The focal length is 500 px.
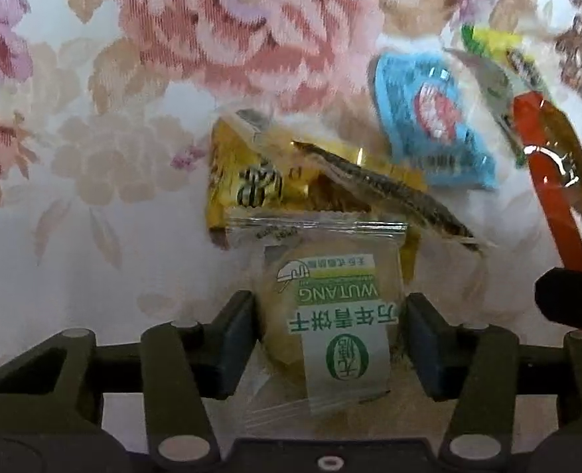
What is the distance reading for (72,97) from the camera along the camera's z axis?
0.735 feet

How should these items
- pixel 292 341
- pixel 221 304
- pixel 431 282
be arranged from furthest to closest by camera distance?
pixel 431 282 > pixel 221 304 > pixel 292 341

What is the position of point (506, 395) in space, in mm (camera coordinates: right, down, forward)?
(35, 27, 73)

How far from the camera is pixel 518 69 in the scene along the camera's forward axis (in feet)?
0.945

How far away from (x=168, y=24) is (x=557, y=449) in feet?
0.812

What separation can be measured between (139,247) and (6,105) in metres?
0.107

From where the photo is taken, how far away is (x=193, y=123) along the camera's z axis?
0.758ft

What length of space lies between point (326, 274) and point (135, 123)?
0.433ft

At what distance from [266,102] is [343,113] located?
0.041 metres

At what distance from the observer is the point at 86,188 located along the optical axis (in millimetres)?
204

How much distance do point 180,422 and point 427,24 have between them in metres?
0.277

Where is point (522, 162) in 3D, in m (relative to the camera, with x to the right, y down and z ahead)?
(0.136, -0.042, 0.268)

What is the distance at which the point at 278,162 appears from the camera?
0.678 ft

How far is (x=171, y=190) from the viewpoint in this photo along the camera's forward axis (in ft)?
0.695

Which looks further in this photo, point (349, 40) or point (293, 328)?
point (349, 40)

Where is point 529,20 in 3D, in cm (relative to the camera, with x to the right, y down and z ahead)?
(16.7, -15.0, 29.6)

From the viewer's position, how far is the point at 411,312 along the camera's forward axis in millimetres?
132

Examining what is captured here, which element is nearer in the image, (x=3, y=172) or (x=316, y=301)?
(x=316, y=301)

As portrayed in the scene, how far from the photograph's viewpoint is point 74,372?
83 mm

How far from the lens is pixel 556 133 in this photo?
0.144 metres

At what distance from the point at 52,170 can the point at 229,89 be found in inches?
3.84

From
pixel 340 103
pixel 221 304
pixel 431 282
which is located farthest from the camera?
pixel 340 103

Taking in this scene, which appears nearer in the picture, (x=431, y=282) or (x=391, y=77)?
(x=431, y=282)
